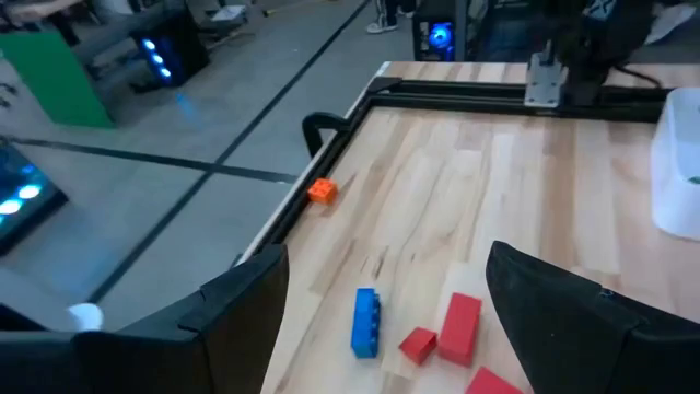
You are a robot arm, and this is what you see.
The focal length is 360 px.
Is the plain red block located at <457, 334> wider than a width of 0.6 inches? Yes.
To get to the blue block located at <368, 306>, what vertical direction in the photo does the orange block located at <324, 189> need to move in? down
Would a person carrying the orange block located at <324, 189> over to the plain red block located at <457, 334> have to move it toward the right or the left side of the photo? right
Thinking about the plain red block located at <457, 334>, would the orange block located at <324, 189> need to go farther away from the camera or closer to the camera to end up in the same spot? closer
